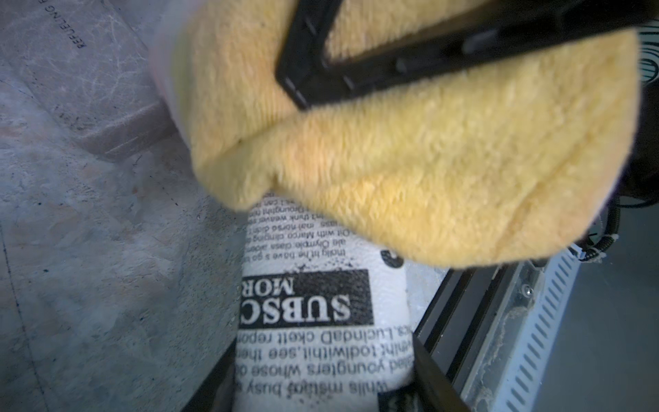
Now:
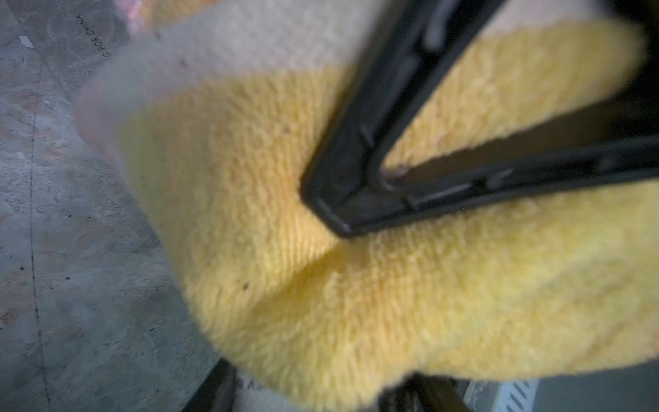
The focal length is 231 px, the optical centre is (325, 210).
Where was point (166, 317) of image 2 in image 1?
[155, 306]
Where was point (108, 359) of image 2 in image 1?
[99, 350]
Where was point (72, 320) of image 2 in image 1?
[56, 313]
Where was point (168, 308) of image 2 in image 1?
[156, 296]
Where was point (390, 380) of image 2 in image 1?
moved
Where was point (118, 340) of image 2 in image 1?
[107, 330]
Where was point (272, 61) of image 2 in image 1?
out of view
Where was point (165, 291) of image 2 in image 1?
[152, 279]
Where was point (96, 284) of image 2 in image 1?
[77, 274]
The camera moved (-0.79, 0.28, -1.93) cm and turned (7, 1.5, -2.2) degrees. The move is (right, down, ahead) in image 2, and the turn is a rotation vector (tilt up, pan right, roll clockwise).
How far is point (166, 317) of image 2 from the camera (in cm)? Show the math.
Match in image 1: (155, 306)
Lens distortion: small
Without the rotation = (155, 306) rotated by (-7, -1.5, 2.2) degrees = (130, 336)
Disparity in x = 130 - 166 = -36 px
Pixels from centre = 130 - 325 = -195 px
Depth = (focal length × move right - pixels from centre × move ahead) / disparity = (231 × (-0.79) - (-195) × (-1.93)) / (-36) = (-182.49 - 376.35) / (-36) = -558.84 / (-36) = 15.5 cm
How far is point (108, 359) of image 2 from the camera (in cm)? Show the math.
Match in image 1: (99, 350)
Lens distortion: small, but non-square pixels can throw off triangulation
Depth by eye ≈ 14.6 cm
